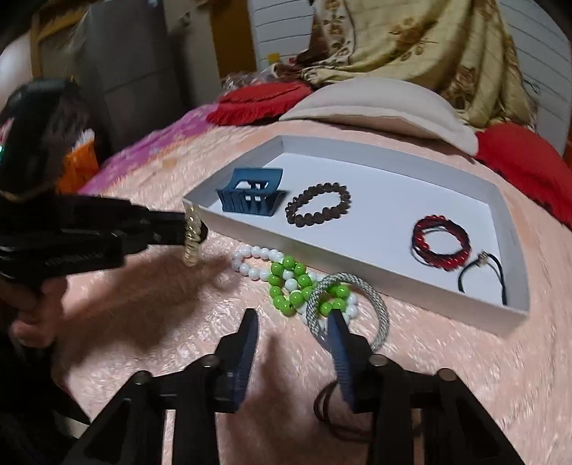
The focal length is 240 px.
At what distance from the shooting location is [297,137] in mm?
350

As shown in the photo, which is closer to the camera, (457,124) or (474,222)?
(474,222)

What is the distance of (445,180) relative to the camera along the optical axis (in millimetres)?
255

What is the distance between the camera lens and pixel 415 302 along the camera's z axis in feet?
0.47

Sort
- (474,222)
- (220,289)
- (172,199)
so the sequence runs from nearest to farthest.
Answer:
(220,289) → (474,222) → (172,199)

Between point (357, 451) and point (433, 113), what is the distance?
483mm

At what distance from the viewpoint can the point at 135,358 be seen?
0.434ft

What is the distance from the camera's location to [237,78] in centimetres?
90.4

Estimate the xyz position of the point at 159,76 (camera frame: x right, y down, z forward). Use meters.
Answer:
(-0.802, -1.029, 1.104)

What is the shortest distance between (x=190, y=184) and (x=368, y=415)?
0.35m

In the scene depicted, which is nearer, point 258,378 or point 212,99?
point 258,378

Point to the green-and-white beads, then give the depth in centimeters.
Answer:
(290, 287), 16.1 centimeters

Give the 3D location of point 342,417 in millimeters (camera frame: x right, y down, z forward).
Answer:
(31, 101, 97)

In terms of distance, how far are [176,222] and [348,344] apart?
0.12 metres

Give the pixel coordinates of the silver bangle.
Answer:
[378,306]

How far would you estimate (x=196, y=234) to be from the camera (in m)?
0.15

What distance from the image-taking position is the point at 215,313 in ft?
0.53

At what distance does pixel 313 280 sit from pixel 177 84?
1.69 metres

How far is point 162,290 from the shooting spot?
0.18 metres
